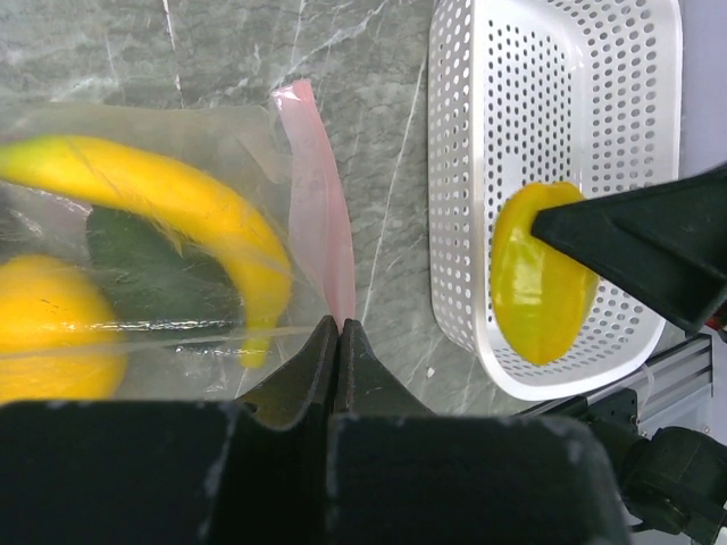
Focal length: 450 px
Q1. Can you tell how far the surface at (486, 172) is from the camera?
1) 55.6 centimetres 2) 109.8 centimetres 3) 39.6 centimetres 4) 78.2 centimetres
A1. 3) 39.6 centimetres

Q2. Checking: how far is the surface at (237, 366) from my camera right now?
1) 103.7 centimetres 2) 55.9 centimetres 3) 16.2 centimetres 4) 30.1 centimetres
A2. 4) 30.1 centimetres

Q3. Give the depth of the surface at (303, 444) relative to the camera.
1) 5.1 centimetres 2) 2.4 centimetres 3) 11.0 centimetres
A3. 1) 5.1 centimetres

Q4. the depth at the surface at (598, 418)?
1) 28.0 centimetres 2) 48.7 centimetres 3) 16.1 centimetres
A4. 2) 48.7 centimetres

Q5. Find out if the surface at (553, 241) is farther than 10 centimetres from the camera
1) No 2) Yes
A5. 2) Yes

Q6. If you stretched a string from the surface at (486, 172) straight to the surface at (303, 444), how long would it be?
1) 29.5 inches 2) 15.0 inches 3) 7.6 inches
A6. 2) 15.0 inches

